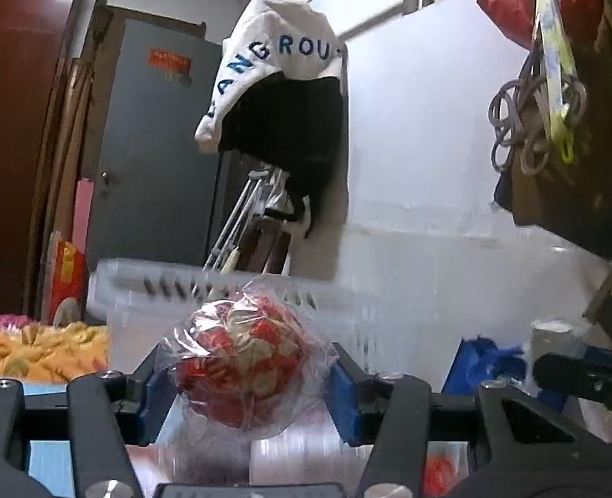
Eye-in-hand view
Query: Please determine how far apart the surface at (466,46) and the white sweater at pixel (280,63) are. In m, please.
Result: 0.64
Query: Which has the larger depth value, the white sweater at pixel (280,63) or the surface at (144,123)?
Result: surface at (144,123)
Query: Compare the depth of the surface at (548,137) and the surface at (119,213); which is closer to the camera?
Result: surface at (548,137)
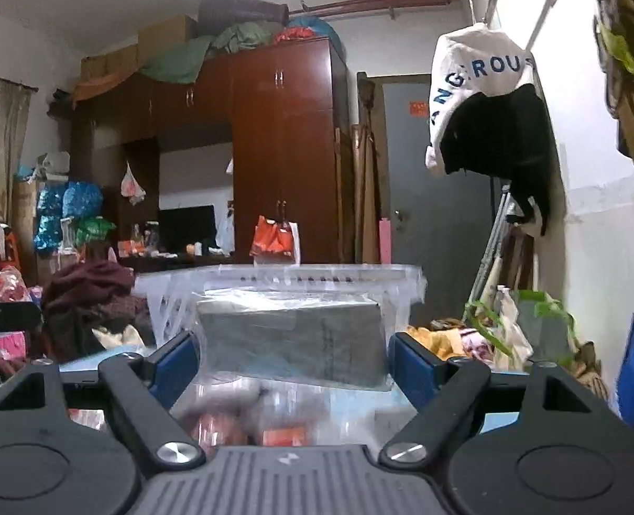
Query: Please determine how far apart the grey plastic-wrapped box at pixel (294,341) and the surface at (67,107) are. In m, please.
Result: 4.35
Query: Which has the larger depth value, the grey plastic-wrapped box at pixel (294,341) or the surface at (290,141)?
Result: surface at (290,141)
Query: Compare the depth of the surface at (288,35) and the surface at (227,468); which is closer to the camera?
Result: surface at (227,468)
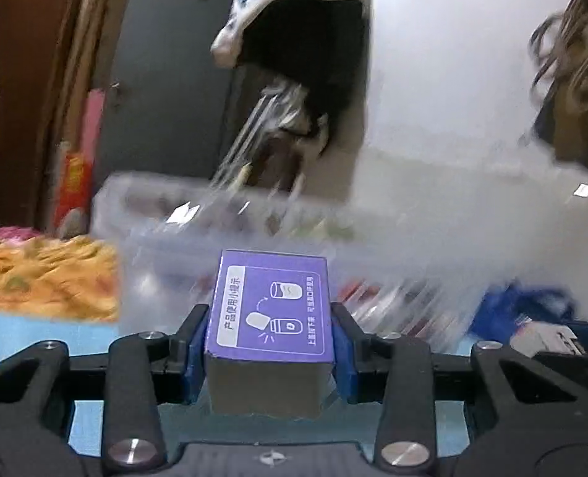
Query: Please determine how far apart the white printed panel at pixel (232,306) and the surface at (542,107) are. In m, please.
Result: 0.68
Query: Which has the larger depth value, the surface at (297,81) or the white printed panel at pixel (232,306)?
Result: surface at (297,81)
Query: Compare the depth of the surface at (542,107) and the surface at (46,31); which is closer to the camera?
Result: surface at (542,107)
